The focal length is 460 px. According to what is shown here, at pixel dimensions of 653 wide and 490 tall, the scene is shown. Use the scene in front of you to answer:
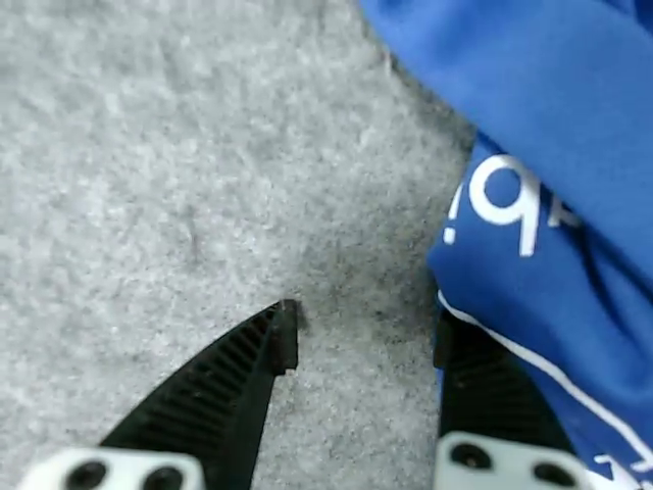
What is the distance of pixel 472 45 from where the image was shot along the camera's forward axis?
0.328 feet

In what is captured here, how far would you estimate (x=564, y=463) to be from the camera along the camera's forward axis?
0.073 meters

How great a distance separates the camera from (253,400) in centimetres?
9.9

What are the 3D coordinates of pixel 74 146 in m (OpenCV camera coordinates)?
(-0.056, -0.022, 0.109)

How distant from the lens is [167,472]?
7.2 centimetres

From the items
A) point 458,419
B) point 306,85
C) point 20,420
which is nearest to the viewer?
point 458,419

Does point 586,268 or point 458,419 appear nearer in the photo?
point 458,419

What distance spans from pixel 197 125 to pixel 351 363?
0.251 ft

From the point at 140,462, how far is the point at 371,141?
8.1 centimetres

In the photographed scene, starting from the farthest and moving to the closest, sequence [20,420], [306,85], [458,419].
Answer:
[20,420] > [306,85] > [458,419]

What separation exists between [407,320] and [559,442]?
53mm

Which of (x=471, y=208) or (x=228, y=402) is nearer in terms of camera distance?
(x=228, y=402)

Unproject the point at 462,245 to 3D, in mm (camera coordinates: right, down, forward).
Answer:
(36, 1, 114)

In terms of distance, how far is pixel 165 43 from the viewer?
10.2 cm

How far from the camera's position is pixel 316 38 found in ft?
0.340

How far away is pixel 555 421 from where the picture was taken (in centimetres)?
8.4

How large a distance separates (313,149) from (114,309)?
6.8cm

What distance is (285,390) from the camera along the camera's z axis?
13.5cm

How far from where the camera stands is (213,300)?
0.410ft

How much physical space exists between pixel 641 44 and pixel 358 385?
0.105m

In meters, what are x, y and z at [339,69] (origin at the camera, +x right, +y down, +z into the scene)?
(0.006, -0.039, 0.106)

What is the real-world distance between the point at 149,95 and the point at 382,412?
0.351ft

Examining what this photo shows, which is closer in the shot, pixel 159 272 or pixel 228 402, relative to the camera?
pixel 228 402
